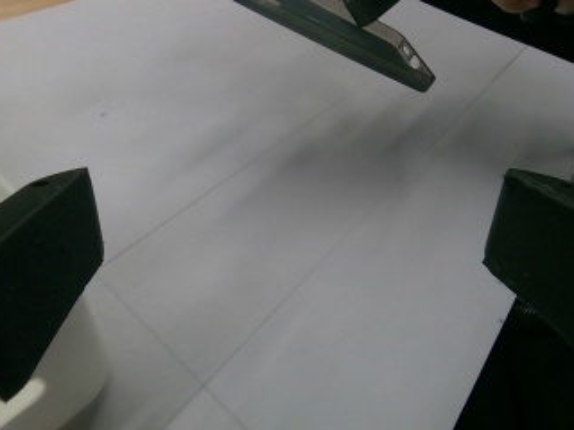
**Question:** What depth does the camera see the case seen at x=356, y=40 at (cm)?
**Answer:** 25.1 cm

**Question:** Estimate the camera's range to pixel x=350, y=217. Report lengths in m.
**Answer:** 0.280 m

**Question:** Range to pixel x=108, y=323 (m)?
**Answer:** 0.204 m

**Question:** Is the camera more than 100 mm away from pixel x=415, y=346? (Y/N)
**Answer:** Y

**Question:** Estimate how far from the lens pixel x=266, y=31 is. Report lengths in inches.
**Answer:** 17.1 in

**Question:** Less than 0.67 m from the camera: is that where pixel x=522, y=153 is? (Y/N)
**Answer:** Y

